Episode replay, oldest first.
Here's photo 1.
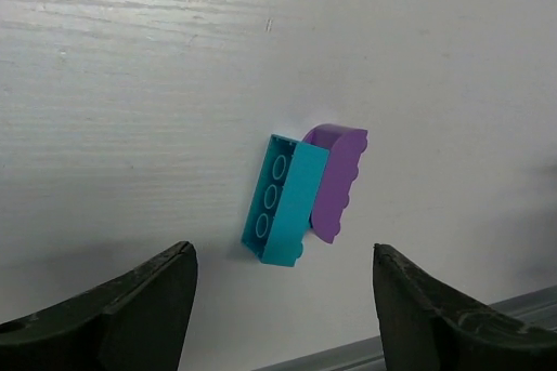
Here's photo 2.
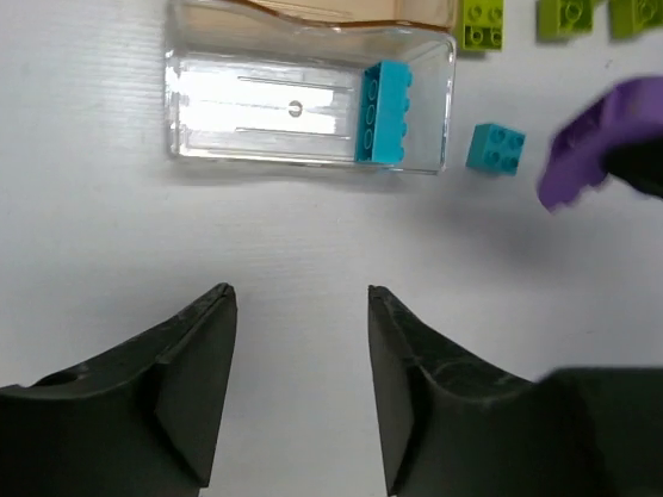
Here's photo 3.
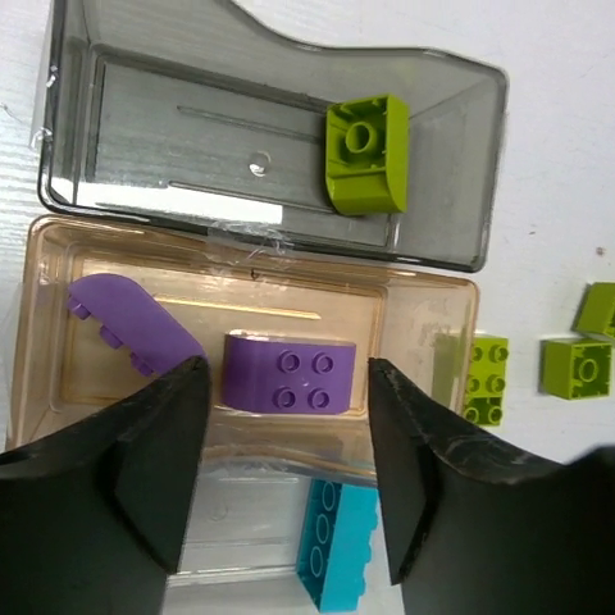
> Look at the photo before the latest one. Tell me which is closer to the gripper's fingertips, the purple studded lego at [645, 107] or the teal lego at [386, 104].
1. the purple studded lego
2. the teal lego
1.
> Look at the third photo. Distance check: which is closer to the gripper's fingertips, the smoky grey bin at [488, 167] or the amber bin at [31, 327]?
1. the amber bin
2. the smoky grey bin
1.
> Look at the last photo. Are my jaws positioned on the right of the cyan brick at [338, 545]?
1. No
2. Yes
1.
